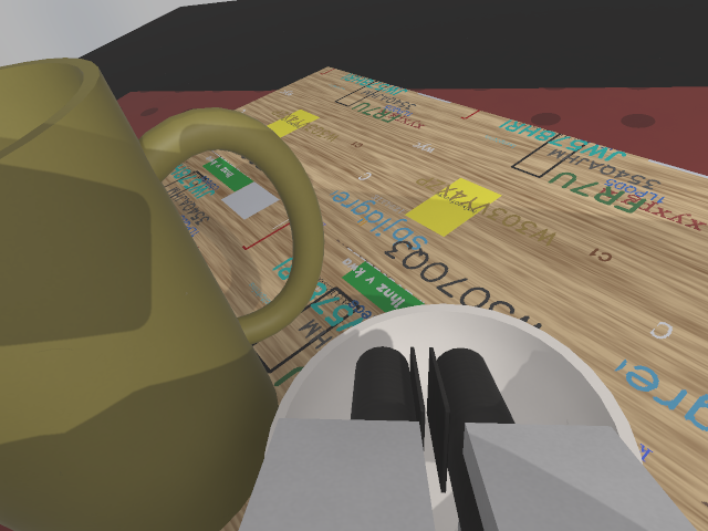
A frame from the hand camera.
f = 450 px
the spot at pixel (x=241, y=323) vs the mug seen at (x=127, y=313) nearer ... The mug seen at (x=127, y=313)
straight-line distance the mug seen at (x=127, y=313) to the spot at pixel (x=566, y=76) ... 2.502 m
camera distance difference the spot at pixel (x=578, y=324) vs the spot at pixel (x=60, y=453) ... 0.071 m
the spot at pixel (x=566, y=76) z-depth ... 2.162 m
